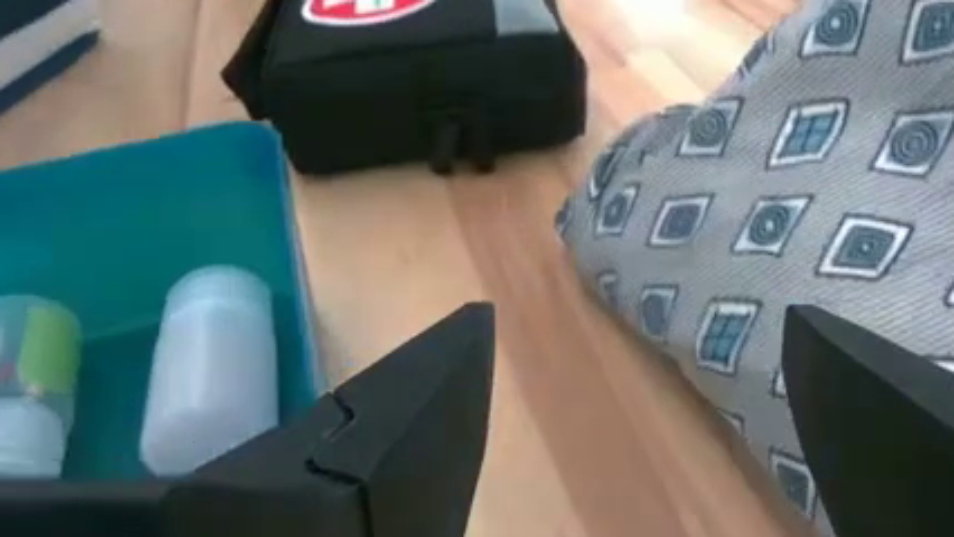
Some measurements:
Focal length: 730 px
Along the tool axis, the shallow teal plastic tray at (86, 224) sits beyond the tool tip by 12.0 cm.
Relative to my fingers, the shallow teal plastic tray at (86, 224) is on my left.
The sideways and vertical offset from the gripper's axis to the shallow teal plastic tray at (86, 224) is 17.0 cm to the left and 3.2 cm down.
